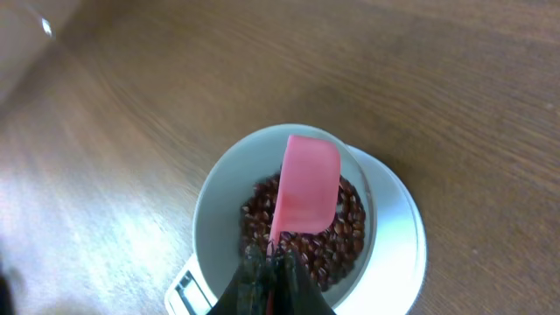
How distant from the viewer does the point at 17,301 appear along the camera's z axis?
0.39 metres

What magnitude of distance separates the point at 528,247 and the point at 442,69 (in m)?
0.15

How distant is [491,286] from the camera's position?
0.18m

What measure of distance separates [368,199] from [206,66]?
31.7 centimetres

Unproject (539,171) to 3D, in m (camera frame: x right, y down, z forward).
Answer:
(0.178, 0.010, 0.192)

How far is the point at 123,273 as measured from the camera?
1.057ft

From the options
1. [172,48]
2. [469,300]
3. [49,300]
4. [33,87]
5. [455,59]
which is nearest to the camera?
[469,300]

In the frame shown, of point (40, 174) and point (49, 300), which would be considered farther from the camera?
point (40, 174)

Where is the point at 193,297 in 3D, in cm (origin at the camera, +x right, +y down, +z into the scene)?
(-7.4, 12.5, 25.1)

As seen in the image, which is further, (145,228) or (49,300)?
(49,300)

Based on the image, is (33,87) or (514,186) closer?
(514,186)

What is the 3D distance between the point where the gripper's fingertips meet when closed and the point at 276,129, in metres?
0.11

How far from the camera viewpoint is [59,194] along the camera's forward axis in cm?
43.9

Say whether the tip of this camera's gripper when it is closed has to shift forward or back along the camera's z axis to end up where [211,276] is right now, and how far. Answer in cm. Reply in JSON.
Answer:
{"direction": "forward", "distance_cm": 8.6}

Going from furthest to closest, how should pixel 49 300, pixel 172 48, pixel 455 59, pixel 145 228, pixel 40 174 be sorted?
pixel 40 174 → pixel 172 48 → pixel 49 300 → pixel 145 228 → pixel 455 59

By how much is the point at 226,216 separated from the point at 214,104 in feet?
0.60

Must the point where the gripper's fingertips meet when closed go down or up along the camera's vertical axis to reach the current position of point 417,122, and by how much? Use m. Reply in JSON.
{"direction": "up", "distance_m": 0.064}

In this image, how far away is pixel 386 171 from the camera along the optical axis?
0.20m

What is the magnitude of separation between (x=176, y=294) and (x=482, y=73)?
0.33 meters

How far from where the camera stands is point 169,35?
18.24 inches

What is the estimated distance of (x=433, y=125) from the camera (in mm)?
232

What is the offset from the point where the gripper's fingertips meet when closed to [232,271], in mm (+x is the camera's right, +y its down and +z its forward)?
(-31, 43, 98)

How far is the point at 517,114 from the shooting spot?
20.9 cm

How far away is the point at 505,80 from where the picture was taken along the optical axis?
0.724 ft

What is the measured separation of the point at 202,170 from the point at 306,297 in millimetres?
280

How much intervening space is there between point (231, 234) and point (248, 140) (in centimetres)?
7.3

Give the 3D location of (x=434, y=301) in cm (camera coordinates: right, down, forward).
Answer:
(10.7, 9.8, 19.1)
